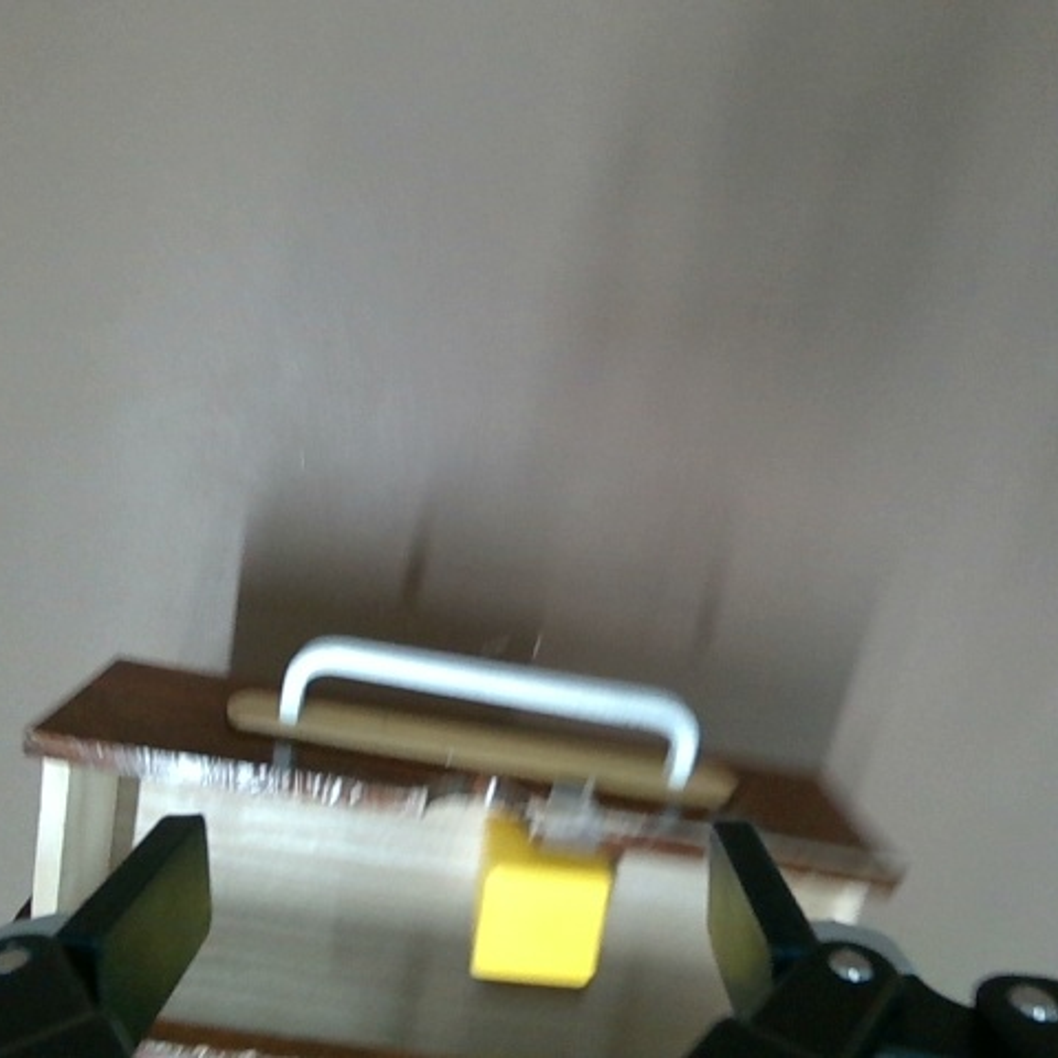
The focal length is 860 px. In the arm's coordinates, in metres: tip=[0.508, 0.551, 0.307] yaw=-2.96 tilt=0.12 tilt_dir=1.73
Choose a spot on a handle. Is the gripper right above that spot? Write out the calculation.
Handle: pixel (486, 691)
Where the gripper would land: (499, 505)
Gap right in the picture ≈ -0.003 m
Gap up in the picture ≈ -0.038 m
Picture right, in the arm's axes = (cos(yaw), sin(yaw)) = (cos(-2.96), sin(-2.96)) = (-0.984, -0.181)
Picture up, in the arm's axes = (-sin(yaw), cos(yaw)) = (0.181, -0.984)
Move = gap right × picture right + gap up × picture up = -0.003 × (-0.984, -0.181) + (-0.038) × (0.181, -0.984) = (-0.004, 0.038) m
Target = tip + move = (0.508, 0.551) + (-0.004, 0.038) = (0.504, 0.589) m
Distance to move = √((-0.004)² + 0.038²) = 0.038 m
Lined up (within 0.02 m)? 0.038 ≥ 0.02, so no
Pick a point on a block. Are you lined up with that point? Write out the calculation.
Block: pixel (541, 922)
Where the gripper would land: (499, 505)
Gap right in the picture ≈ 0.018 m
Gap up in the picture ≈ -0.131 m
Picture right, in the arm's axes = (cos(yaw), sin(yaw)) = (cos(-2.96), sin(-2.96)) = (-0.984, -0.181)
Picture up, in the arm's axes = (-sin(yaw), cos(yaw)) = (0.181, -0.984)
Move = gap right × picture right + gap up × picture up = 0.018 × (-0.984, -0.181) + (-0.131) × (0.181, -0.984) = (-0.041, 0.126) m
Target = tip + move = (0.508, 0.551) + (-0.041, 0.126) = (0.467, 0.677) m
Distance to move = √((-0.041)² + 0.126²) = 0.133 m
Lined up (within 0.02 m)? 0.133 ≥ 0.02, so no
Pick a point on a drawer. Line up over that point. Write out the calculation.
Drawer: pixel (300, 884)
Where the gripper would land: (499, 505)
Gap right in the picture ≈ -0.089 m
Gap up in the picture ≈ -0.146 m
Picture right, in the arm's axes = (cos(yaw), sin(yaw)) = (cos(-2.96), sin(-2.96)) = (-0.984, -0.181)
Picture up, in the arm's axes = (-sin(yaw), cos(yaw)) = (0.181, -0.984)
Move = gap right × picture right + gap up × picture up = -0.089 × (-0.984, -0.181) + (-0.146) × (0.181, -0.984) = (0.061, 0.160) m
Target = tip + move = (0.508, 0.551) + (0.061, 0.160) = (0.569, 0.711) m
Distance to move = √(0.061² + 0.160²) = 0.171 m
Lined up before the move (within 0.02 m)? 0.171 ≥ 0.02, so no
